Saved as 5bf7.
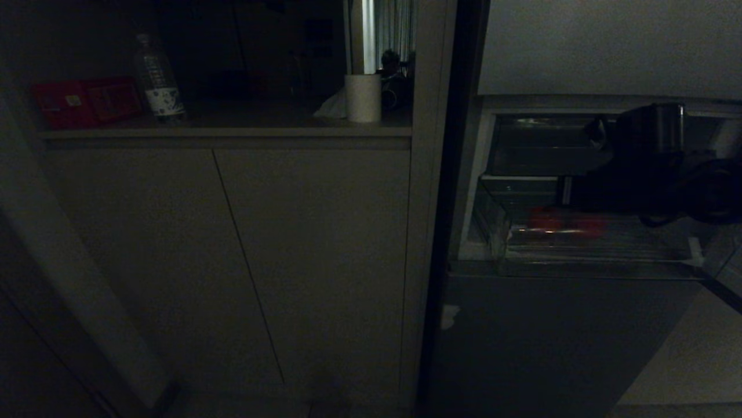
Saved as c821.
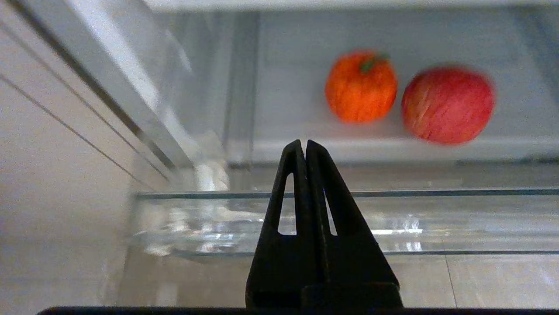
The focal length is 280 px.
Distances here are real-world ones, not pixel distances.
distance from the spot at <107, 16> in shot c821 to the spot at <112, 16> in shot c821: 0.003 meters.
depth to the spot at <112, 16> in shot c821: 0.198 meters.
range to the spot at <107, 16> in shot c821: 0.195 meters.
